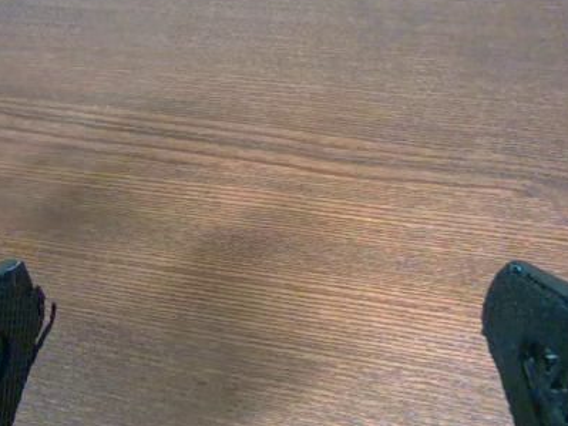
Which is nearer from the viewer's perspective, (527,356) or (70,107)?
(527,356)

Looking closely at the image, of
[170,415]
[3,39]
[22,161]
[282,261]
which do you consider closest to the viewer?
[170,415]

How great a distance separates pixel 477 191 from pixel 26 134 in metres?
0.321

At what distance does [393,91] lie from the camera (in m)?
0.356

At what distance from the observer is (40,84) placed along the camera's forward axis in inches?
14.84

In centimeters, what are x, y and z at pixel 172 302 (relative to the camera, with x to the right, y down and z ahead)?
(-6.1, 4.9, 24.8)

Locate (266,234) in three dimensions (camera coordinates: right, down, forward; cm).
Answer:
(-1.1, 1.3, 27.5)

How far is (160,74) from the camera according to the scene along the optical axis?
38.0cm

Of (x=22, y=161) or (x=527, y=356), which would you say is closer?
(x=527, y=356)

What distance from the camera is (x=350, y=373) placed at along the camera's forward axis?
0.732 feet

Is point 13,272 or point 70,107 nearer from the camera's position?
point 13,272

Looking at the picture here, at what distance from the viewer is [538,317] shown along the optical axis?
84mm

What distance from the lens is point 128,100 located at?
0.359 metres

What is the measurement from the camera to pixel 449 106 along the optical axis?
0.345 meters

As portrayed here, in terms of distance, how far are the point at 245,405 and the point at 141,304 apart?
79 millimetres

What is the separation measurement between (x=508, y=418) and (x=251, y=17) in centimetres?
37.7

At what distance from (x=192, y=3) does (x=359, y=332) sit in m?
0.370

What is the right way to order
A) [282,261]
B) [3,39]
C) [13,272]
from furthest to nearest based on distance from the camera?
[3,39] > [282,261] > [13,272]

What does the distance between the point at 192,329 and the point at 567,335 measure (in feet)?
0.626

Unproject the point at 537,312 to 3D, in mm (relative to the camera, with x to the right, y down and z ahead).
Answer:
(45, 18, 84)

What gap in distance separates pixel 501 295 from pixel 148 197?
0.790 ft

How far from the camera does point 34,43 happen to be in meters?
0.418

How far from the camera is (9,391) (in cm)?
8.6
